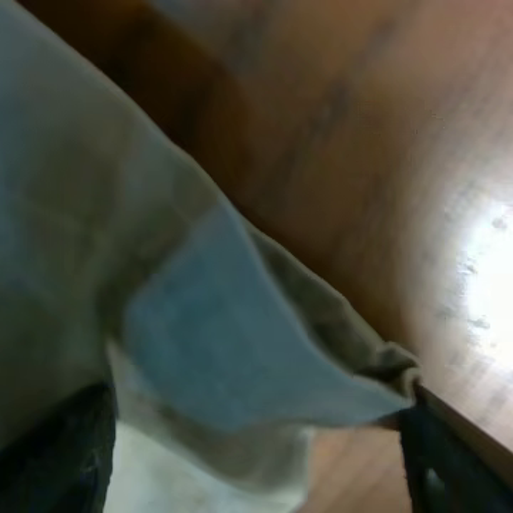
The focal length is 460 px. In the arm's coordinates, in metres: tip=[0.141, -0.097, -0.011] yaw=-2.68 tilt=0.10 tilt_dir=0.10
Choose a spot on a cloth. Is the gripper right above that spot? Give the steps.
Cloth: at (32, 247)
Spot straight below the gripper: (257, 418)
Gap right in the picture ≈ -0.042 m
Gap up in the picture ≈ 0.037 m
Picture right, in the arm's axes = (cos(yaw), sin(yaw)) = (cos(-2.68), sin(-2.68)) = (-0.895, -0.445)
Picture up, in the arm's axes = (-sin(yaw), cos(yaw)) = (0.445, -0.895)
Move = gap right × picture right + gap up × picture up = -0.042 × (-0.895, -0.445) + 0.037 × (0.445, -0.895) = (0.054, -0.014) m
New position = tip + move = (0.141, -0.097) + (0.054, -0.014) = (0.195, -0.111) m
Length of the move = √(0.054² + (-0.014)²) = 0.056 m
Lined up (within 0.02 m)? 0.056 ≥ 0.02, so no
